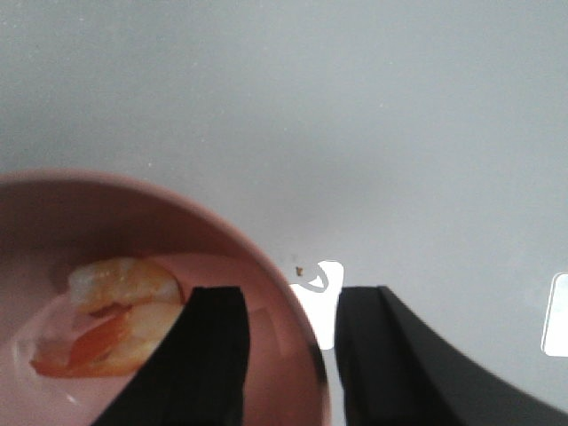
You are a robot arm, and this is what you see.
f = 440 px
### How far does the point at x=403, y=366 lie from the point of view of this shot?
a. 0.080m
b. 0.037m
a

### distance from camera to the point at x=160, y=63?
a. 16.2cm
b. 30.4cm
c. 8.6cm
a

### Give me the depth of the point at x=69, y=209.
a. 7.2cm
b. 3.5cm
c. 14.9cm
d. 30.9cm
c

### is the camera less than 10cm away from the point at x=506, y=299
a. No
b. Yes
a

